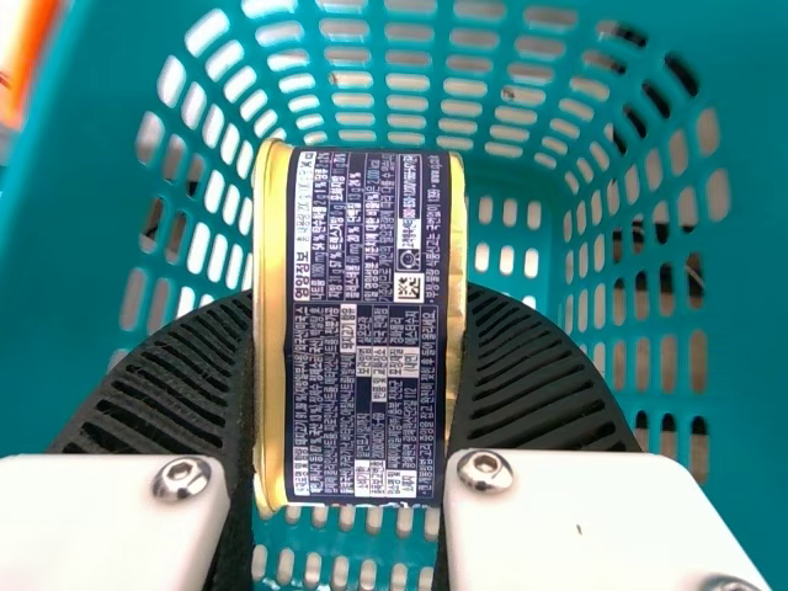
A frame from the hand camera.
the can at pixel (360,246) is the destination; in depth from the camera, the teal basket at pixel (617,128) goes closer
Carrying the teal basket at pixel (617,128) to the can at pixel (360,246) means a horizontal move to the left in the frame.
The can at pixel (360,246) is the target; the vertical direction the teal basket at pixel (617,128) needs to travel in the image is down.
